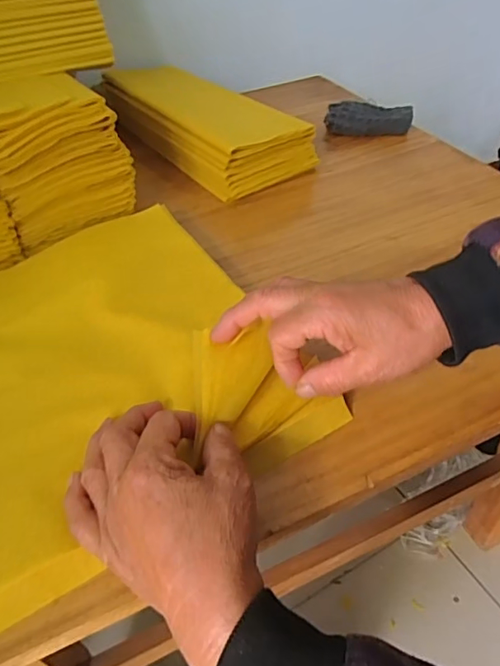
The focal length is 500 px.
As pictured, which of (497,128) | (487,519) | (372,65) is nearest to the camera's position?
(487,519)

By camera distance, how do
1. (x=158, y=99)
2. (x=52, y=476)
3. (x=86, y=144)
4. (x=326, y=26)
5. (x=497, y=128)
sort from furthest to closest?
(x=497, y=128)
(x=326, y=26)
(x=158, y=99)
(x=86, y=144)
(x=52, y=476)

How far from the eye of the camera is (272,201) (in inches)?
22.26

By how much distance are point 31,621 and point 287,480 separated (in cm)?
16.2

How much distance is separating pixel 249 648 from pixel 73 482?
0.481ft

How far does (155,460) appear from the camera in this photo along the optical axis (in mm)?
262

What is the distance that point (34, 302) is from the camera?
1.380 feet

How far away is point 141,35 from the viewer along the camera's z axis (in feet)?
2.69

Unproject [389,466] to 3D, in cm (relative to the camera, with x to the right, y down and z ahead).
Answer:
(8.9, 8.6, 32.2)

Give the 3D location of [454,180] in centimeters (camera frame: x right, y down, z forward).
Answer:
(22.9, -17.1, 56.6)

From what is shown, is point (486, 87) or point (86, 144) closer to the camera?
point (86, 144)

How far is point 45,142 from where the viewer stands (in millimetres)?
447

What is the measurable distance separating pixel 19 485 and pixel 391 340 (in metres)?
0.24

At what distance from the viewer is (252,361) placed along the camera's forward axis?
13.25 inches

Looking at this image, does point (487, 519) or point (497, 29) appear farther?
point (497, 29)

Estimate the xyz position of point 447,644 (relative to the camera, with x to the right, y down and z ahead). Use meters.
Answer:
(0.252, 0.397, 0.643)

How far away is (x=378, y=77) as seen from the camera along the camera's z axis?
3.677 feet

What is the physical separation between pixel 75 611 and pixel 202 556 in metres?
0.10

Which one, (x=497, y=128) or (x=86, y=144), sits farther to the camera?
(x=497, y=128)

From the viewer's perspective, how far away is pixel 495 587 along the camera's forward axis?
0.69 metres

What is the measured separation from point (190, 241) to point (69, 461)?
0.792 ft

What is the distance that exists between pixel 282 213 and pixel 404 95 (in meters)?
0.81

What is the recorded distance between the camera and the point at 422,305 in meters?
0.29
